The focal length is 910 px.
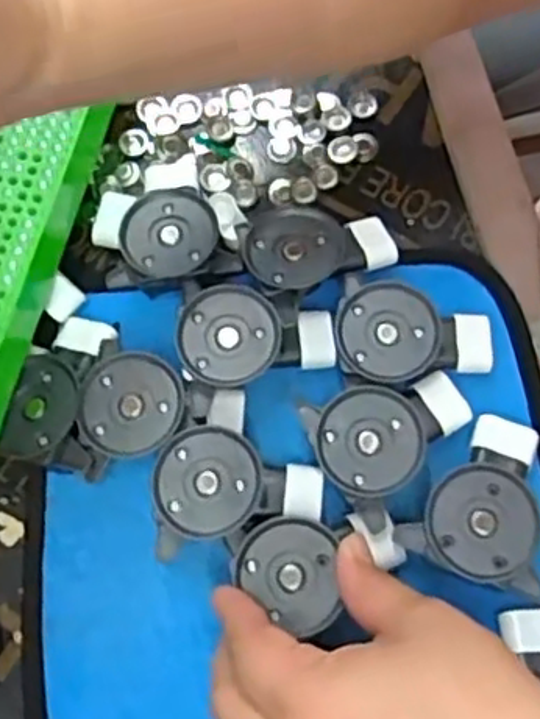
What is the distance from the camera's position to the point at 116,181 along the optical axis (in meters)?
0.435

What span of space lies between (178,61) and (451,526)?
200mm

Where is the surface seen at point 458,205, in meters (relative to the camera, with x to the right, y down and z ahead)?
(0.089, -0.073, 0.417)

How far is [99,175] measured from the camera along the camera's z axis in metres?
0.433

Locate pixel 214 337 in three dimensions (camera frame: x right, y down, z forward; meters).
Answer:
(-0.023, -0.010, 0.379)

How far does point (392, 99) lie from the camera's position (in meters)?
0.436

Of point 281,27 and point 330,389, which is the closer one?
point 281,27

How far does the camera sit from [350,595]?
0.332 metres

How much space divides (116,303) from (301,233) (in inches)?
3.54

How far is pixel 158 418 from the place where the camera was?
374 mm

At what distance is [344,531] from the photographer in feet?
1.214

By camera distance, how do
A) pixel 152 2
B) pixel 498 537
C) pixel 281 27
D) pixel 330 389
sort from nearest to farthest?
pixel 152 2
pixel 281 27
pixel 498 537
pixel 330 389

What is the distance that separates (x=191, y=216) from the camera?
39.6cm

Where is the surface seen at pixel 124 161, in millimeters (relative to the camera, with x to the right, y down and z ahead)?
(-71, -97, 437)

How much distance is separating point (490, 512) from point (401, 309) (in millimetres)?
88

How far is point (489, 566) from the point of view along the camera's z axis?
0.345 meters

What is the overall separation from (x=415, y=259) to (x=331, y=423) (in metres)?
0.090

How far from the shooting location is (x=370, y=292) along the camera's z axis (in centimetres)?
38.0

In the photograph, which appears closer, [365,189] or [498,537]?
[498,537]

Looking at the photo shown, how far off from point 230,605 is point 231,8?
8.23 inches

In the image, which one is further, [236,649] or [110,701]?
[110,701]

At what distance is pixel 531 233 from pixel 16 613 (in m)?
0.275

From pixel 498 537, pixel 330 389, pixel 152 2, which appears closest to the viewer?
pixel 152 2
